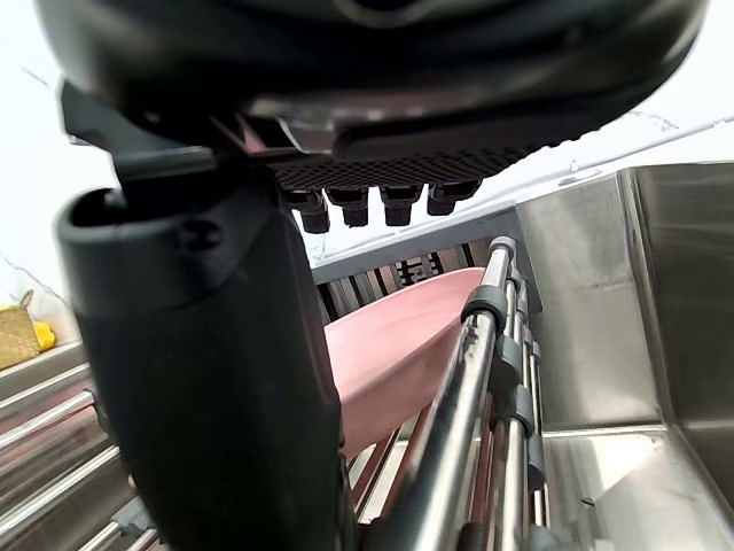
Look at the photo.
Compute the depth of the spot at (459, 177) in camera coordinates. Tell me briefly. 3.1 in, roughly.
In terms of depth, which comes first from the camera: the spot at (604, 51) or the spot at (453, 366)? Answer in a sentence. The spot at (604, 51) is closer.
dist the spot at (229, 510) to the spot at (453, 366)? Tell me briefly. Estimated: 2.0 in.
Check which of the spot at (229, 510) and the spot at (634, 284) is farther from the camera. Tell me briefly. Probably the spot at (634, 284).
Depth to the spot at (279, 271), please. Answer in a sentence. It's 2.2 in away.
